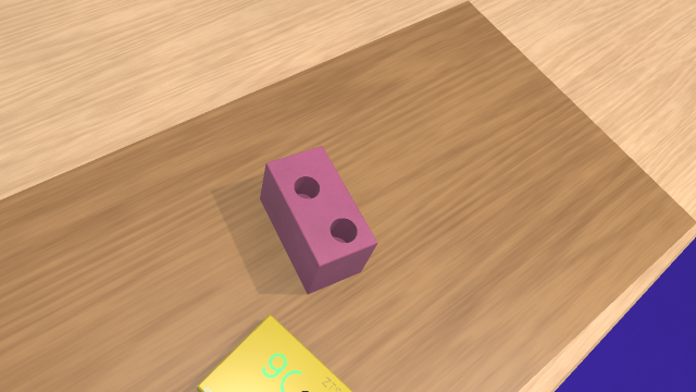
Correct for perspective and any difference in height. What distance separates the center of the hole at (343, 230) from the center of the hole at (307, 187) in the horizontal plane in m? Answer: 0.033
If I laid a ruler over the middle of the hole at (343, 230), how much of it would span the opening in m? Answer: 0.015
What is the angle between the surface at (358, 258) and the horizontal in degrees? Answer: 90
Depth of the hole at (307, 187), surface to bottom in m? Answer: 0.020
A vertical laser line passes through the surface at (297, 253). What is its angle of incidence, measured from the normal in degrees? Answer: 90
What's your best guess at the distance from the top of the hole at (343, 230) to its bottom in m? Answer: 0.024
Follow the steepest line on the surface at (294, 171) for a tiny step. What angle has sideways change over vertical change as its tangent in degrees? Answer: 90
